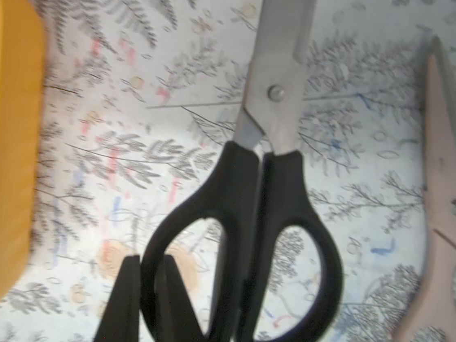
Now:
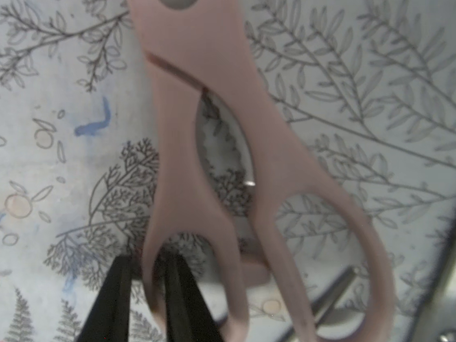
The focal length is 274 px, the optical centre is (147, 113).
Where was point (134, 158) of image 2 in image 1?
[402, 273]
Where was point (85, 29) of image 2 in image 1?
[392, 205]
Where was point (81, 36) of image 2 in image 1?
[389, 207]
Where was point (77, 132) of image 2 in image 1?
[372, 251]
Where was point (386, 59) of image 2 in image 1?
out of view
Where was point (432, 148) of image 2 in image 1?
out of view
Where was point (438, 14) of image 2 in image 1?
out of view
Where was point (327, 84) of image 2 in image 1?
out of view
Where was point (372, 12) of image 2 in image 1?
out of view
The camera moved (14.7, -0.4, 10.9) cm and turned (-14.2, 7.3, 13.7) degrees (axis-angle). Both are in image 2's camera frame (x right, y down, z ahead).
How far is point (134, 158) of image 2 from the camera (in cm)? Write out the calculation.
In image 1: (402, 273)
Lens distortion: small, but non-square pixels can throw off triangulation
Estimated depth ~ 8.7 cm
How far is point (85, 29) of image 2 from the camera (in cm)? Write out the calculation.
In image 1: (392, 205)
Lens distortion: small, but non-square pixels can throw off triangulation
Estimated depth ~ 7.7 cm
